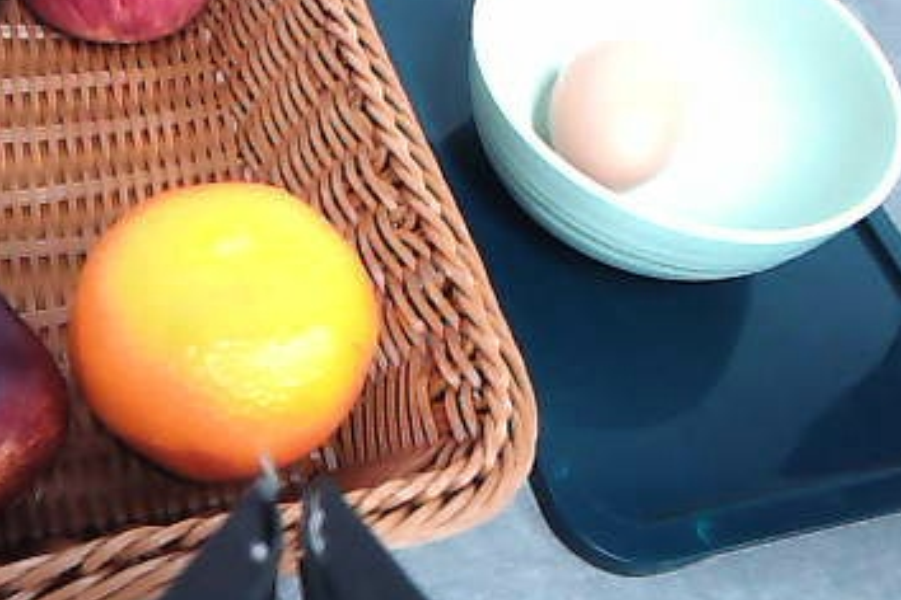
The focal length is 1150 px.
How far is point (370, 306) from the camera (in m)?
0.28
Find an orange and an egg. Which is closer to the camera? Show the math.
Orange: pixel (227, 306), depth ≈ 26.6 cm
Egg: pixel (617, 105), depth ≈ 38.5 cm
Compare the depths: 26.6 < 38.5
Closer: orange
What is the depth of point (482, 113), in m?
0.36
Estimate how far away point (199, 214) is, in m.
0.28
